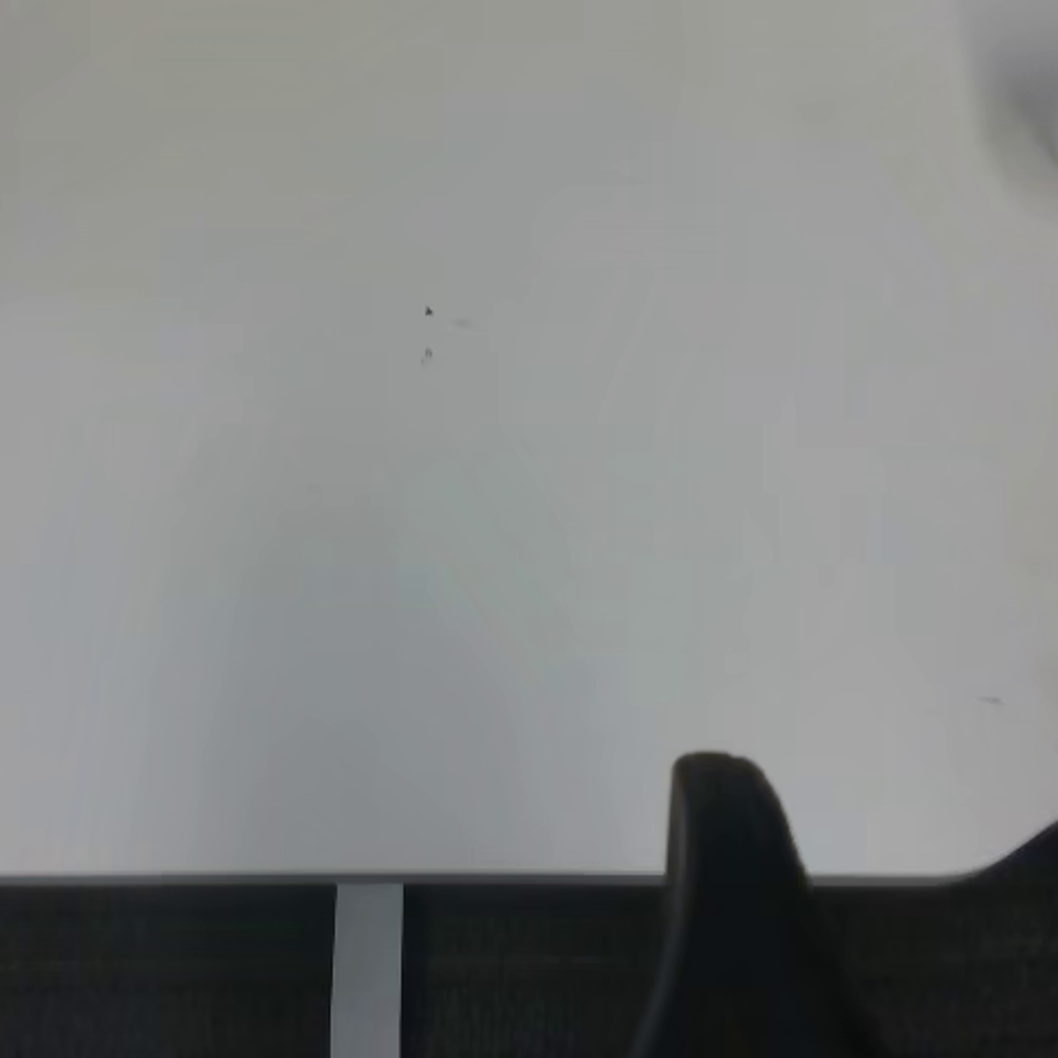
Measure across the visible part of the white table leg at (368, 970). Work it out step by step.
Actual size: about 6.2 cm
Endpoints: (334, 970), (400, 971)
Size in the image = sqrt((400 - 334)^2 + (971 - 970)^2) = 66 px
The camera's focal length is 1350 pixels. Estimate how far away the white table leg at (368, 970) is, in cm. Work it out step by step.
Depth = focal length * actual size / size in the image = 1350 * 6.2 / 66 = 126.8 cm
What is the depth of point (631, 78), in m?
0.633
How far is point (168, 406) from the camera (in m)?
0.569
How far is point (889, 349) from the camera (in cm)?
56.3
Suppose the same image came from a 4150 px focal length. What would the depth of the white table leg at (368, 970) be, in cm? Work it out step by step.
Depth = focal length * actual size / size in the image = 4150 * 6.2 / 66 = 389.8 cm
